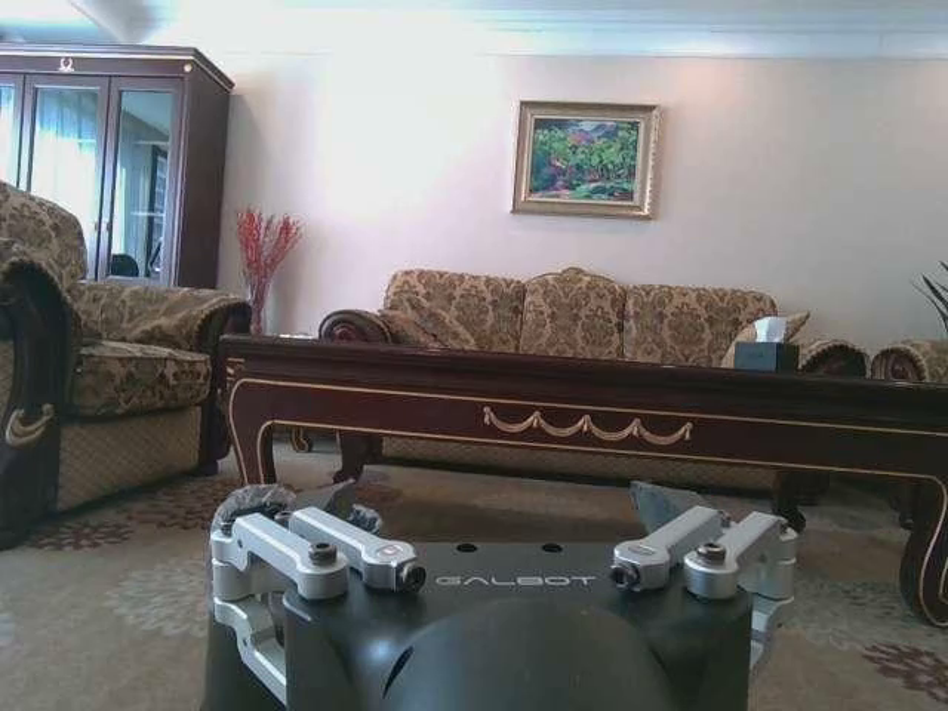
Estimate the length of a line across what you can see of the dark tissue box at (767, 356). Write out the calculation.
True span ~ 15.8 cm
Edges: (735, 356), (797, 356)
Apparent span = 797 - 735 = 62 px
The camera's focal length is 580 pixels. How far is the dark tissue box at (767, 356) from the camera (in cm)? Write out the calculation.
Depth = focal length * true span / apparent span = 580 * 15.8 / 62 = 147.8 cm
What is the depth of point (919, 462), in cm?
119.8
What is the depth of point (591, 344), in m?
2.97
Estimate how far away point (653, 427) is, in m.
1.25
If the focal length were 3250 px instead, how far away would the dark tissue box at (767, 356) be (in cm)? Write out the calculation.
Depth = focal length * true span / apparent span = 3250 * 15.8 / 62 = 828.2 cm
